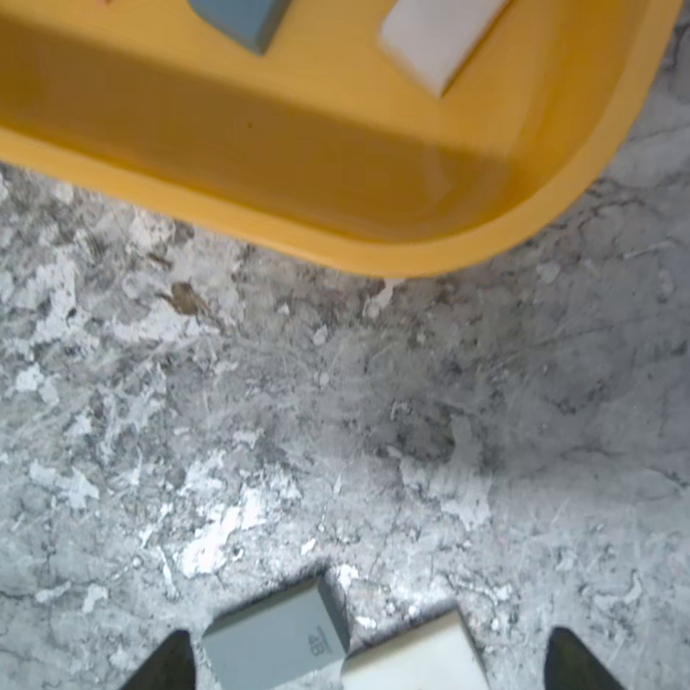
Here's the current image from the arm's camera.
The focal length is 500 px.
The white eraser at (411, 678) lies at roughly 6.4 in from the camera.
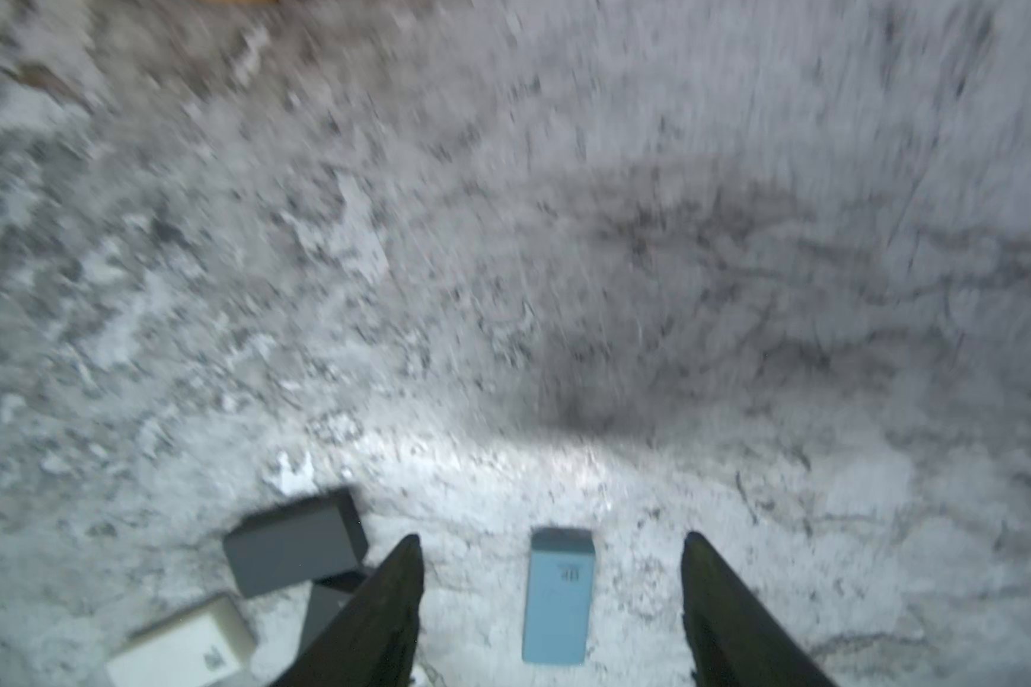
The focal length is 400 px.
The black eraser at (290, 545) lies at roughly 5.7 in from the camera.
